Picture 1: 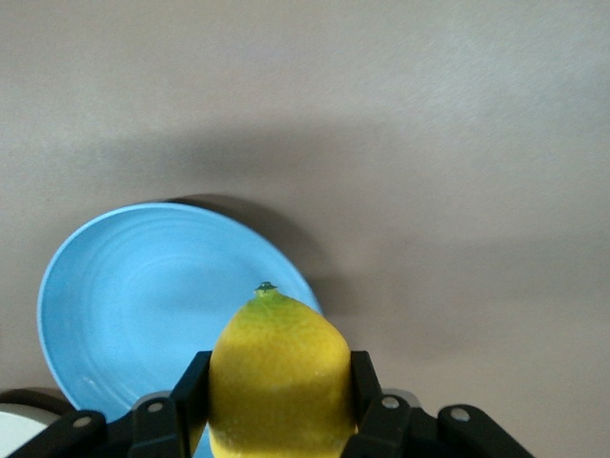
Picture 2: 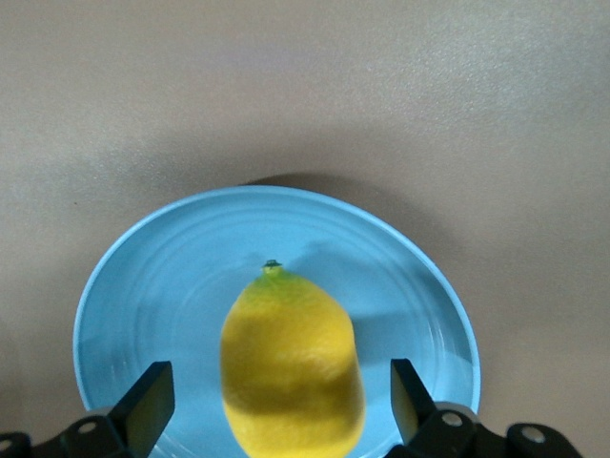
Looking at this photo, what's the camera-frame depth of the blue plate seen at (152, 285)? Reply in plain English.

The depth is 18.7 centimeters.

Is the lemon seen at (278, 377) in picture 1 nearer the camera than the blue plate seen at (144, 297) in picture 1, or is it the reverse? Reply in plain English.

The lemon.

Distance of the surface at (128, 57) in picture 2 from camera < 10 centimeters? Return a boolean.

false

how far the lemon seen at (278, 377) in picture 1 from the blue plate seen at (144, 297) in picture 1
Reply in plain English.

I get 17.1 centimeters.

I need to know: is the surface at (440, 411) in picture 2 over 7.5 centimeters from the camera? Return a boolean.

true

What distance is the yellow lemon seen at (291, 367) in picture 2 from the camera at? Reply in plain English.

Roughly 13.3 centimeters.

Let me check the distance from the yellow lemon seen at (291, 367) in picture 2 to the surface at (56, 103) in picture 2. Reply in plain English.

That's roughly 16.9 centimeters.

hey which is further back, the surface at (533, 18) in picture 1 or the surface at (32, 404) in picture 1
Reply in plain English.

It would be the surface at (32, 404) in picture 1.

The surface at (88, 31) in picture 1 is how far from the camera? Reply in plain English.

21.7 centimeters, roughly.

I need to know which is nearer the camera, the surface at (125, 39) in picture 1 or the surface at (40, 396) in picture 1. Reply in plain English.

The surface at (125, 39) in picture 1.

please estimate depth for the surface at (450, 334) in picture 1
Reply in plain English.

Maybe 24.6 centimeters.

